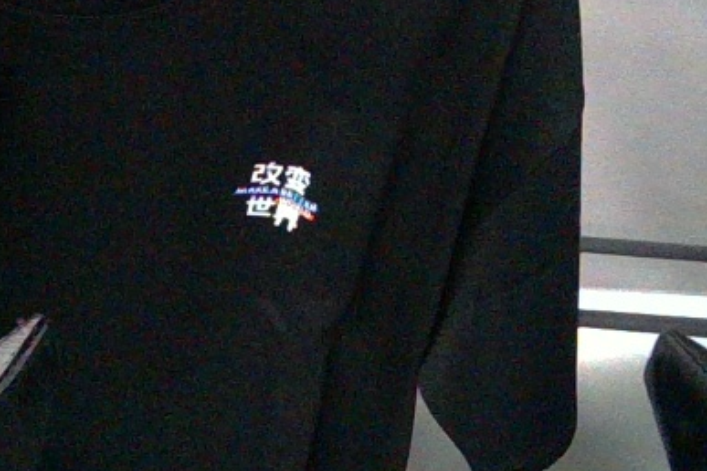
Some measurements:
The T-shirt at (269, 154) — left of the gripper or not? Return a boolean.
true
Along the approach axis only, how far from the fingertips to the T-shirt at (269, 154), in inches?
8.5 in
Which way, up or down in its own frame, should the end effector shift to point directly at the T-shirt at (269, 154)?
down
